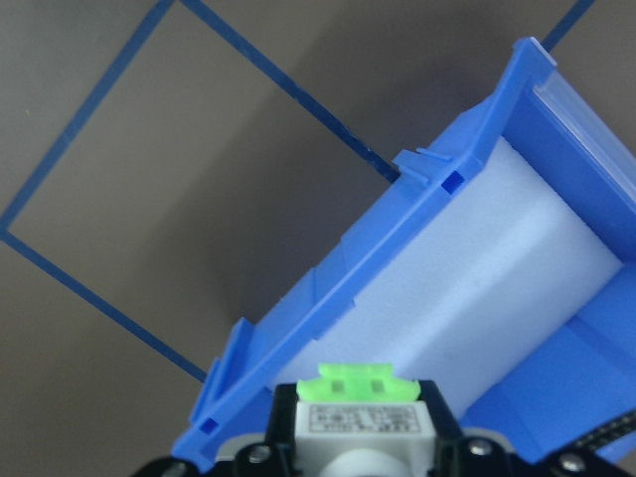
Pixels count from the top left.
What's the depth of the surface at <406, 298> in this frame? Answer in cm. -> 36.4 cm
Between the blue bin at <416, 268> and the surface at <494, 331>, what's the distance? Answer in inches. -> 3.3 in
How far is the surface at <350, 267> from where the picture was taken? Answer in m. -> 0.248 m
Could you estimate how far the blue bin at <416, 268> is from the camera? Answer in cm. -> 35.9 cm
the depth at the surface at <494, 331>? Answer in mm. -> 370 mm
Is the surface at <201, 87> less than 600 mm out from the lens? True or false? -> True
